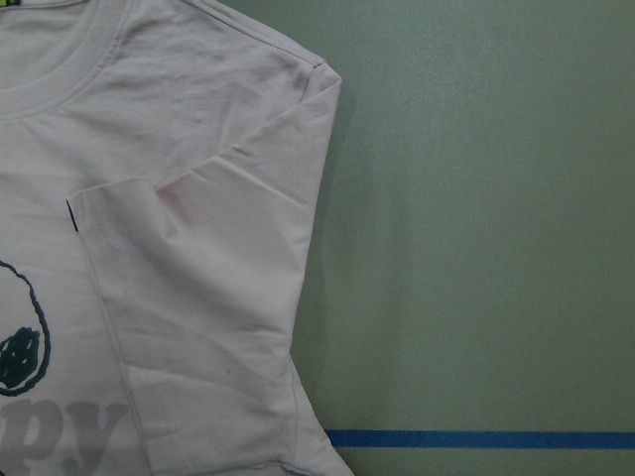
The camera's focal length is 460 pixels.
**Estimate the distance between the camera and point (x=604, y=100). Use inches. Roughly is fine.**
11in.

**How far off is point (x=339, y=315) from whoever took this picture in inches? Roughly is fine.**
11in.

**What's the spatial distance between point (x=339, y=315) and point (x=56, y=272) in inches? Roughly is fine.**
7in.

**Give the 3D distance separating point (x=1, y=329) and point (x=604, y=100). Use inches. Roughly is fine.**
15in.

**Measure the straight-line distance from point (x=443, y=158) to point (x=10, y=148). Use inches. Roughly is fine.**
10in.

**How far from the camera would you say point (x=56, y=272) is in inches? Roughly is fine.**
11in.

**How far off is point (x=1, y=329) from whoever took this picture in inches? Roughly is fine.**
11in.

